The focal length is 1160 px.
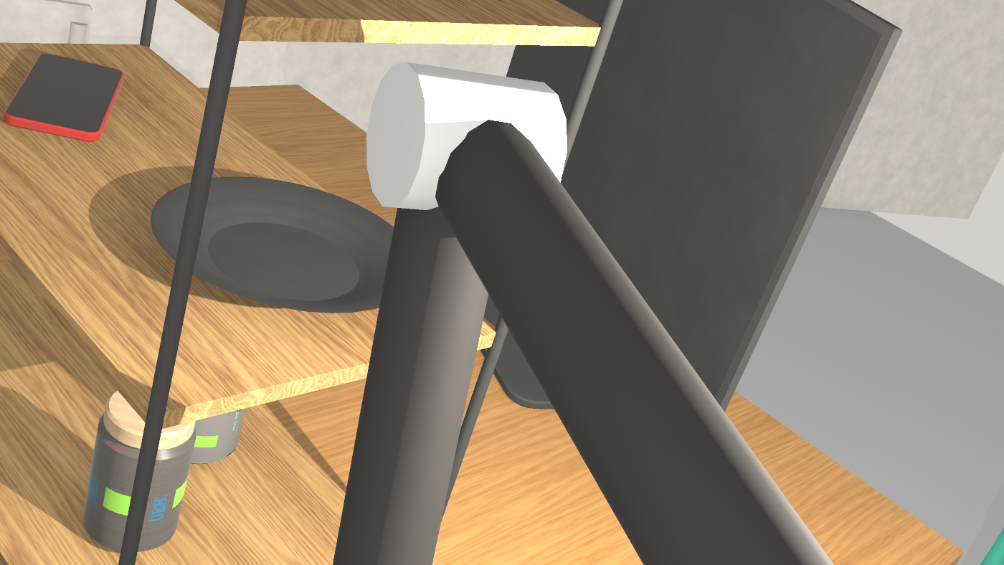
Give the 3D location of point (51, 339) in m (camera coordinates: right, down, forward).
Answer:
(-0.408, 0.052, 1.049)

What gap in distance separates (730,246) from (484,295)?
0.521 m

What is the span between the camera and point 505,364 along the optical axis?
125.1 cm

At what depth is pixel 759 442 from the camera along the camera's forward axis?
4.221 ft

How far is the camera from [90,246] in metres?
0.765

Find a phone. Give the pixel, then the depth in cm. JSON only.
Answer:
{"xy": [65, 98], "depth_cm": 93.2}

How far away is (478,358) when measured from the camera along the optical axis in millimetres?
1265

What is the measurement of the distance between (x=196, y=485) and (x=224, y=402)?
0.981 feet

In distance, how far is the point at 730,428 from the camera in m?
0.385

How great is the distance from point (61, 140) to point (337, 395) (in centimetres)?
37.0

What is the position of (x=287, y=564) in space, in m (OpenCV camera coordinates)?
(-0.165, 0.217, 0.890)

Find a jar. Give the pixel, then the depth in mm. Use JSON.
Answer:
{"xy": [120, 474], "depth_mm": 813}

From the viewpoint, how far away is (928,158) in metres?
5.125

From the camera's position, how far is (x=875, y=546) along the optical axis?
3.849 ft

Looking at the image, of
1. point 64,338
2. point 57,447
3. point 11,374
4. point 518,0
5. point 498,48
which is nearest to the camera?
point 518,0

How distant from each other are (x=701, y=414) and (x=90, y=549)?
1.996 feet

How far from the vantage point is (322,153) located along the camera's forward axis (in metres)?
1.625

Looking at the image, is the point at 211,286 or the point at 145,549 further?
the point at 145,549

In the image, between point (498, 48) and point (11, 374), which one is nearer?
point (11, 374)
